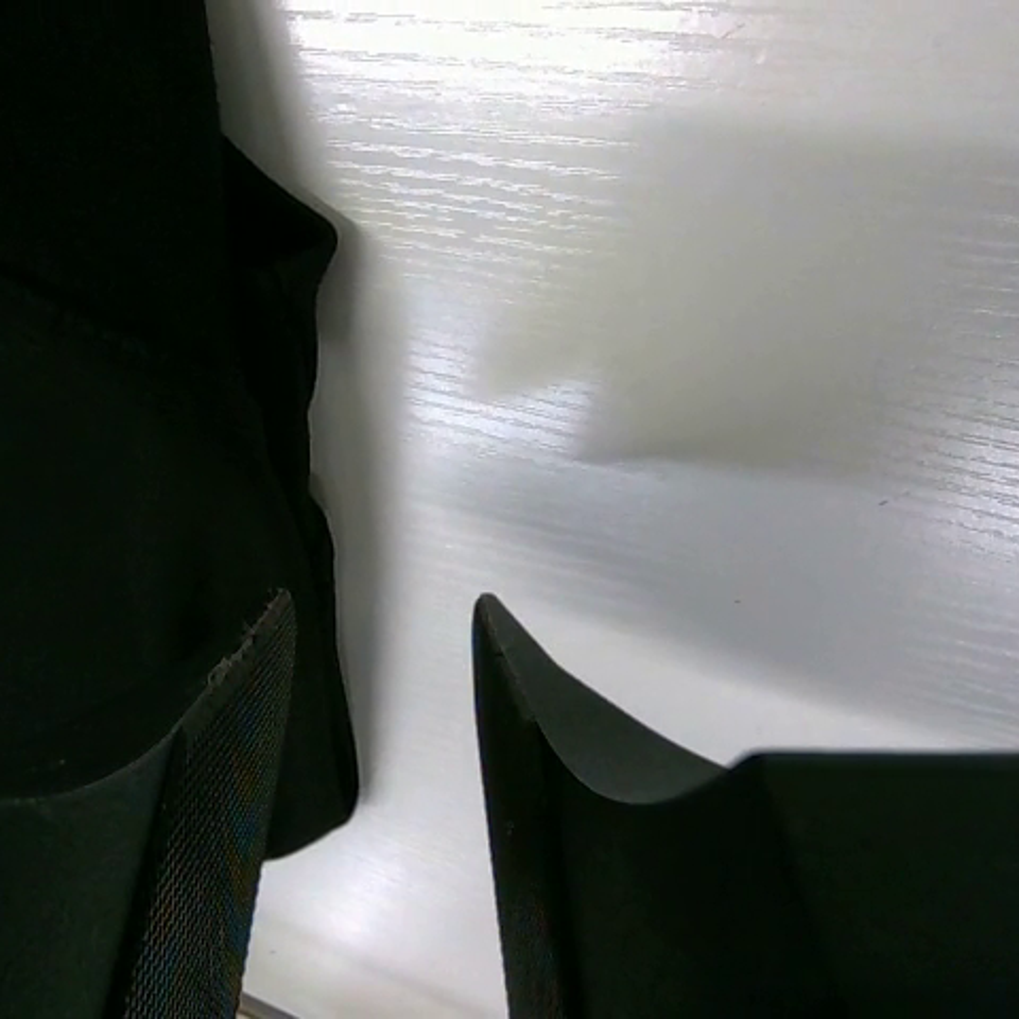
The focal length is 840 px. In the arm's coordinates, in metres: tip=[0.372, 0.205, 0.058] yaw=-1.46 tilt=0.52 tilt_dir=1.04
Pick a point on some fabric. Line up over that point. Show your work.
Fabric: at (62, 285)
Where the gripper would land: (468, 497)
Error right in the image ≈ -0.084 m
Error up in the image ≈ 0.042 m
Image right, in the arm's axes = (cos(yaw), sin(yaw)) = (cos(-1.46), sin(-1.46)) = (0.111, -0.994)
Image up, in the arm's axes = (-sin(yaw), cos(yaw)) = (0.994, 0.111)
Move = error right × image right + error up × image up = -0.084 × (0.111, -0.994) + 0.042 × (0.994, 0.111) = (0.032, 0.088) m
New position = tip + move = (0.372, 0.205) + (0.032, 0.088) = (0.404, 0.293) m
Length of the move = √(0.032² + 0.088²) = 0.094 m
Lined up to begin with (within 0.02 m)? 0.094 ≥ 0.02, so no
